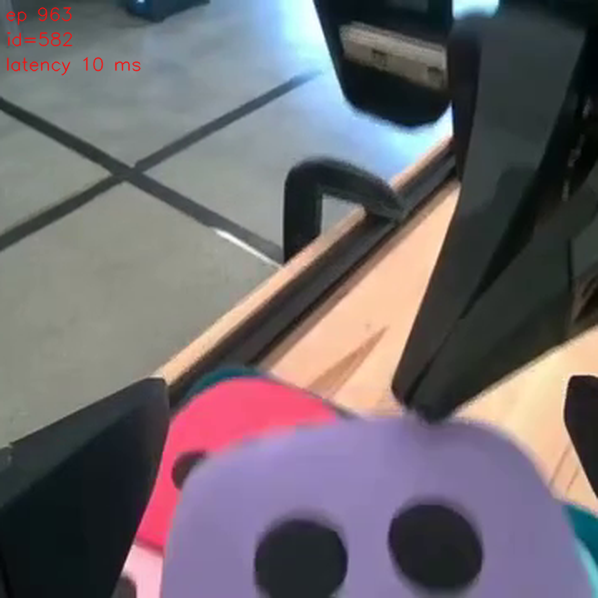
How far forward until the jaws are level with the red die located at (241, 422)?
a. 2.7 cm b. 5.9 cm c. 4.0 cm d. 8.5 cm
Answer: d
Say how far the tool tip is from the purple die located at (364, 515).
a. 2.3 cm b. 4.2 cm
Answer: a
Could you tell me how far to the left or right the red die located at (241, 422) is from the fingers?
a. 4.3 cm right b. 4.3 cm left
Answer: b
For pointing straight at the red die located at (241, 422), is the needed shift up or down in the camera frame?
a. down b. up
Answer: a
